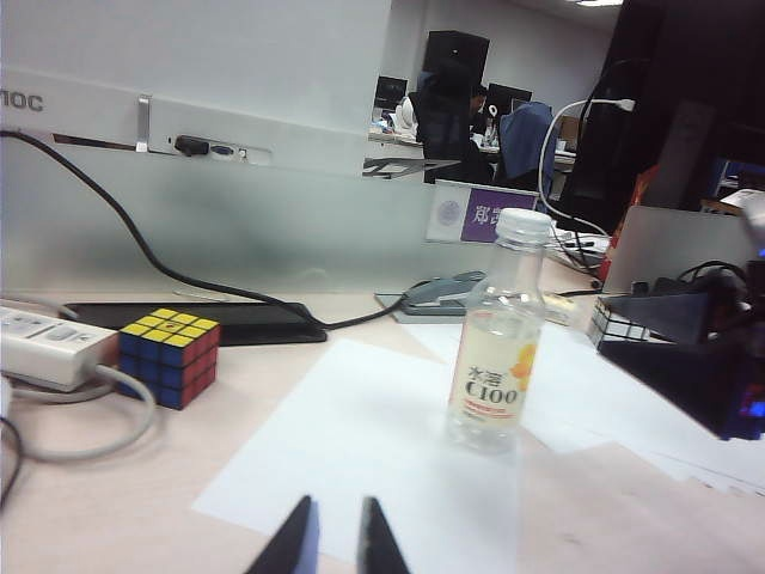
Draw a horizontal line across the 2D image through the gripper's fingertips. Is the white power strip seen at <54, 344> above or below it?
above
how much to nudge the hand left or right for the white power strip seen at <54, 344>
25.4 cm to the left
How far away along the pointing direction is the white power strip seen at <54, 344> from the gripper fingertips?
28.0 cm
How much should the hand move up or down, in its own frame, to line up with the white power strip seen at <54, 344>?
16.3 cm down
